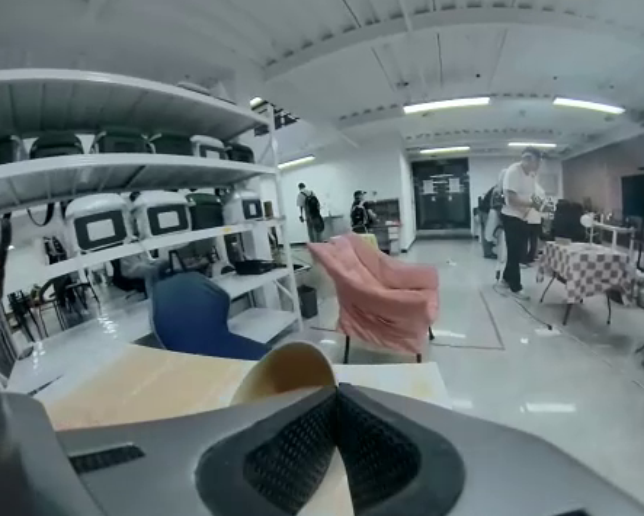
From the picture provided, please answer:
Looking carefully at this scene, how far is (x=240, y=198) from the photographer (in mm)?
1532

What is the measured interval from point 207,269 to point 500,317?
296.7cm

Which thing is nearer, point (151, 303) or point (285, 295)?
point (151, 303)

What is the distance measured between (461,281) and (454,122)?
351.0 centimetres

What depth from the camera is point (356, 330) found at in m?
1.226

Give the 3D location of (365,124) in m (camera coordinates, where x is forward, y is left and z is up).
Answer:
(3.769, -0.778, 2.529)

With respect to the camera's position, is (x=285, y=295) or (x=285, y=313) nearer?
(x=285, y=313)

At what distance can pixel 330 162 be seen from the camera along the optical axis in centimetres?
515.4

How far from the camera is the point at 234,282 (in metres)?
1.629

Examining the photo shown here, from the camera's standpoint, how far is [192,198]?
129.1 centimetres

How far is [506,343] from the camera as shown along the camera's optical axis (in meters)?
1.272

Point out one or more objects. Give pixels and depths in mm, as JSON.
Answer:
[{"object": "pink chair", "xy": [383, 294], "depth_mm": 1061}]

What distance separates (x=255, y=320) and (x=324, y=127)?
11.683 feet

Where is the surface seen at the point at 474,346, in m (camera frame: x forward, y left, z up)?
(1.350, -1.155, -0.660)

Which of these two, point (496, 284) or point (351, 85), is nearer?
point (496, 284)

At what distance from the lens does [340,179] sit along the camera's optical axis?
5115 mm

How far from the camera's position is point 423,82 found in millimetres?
2402

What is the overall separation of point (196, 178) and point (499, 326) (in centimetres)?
273.2
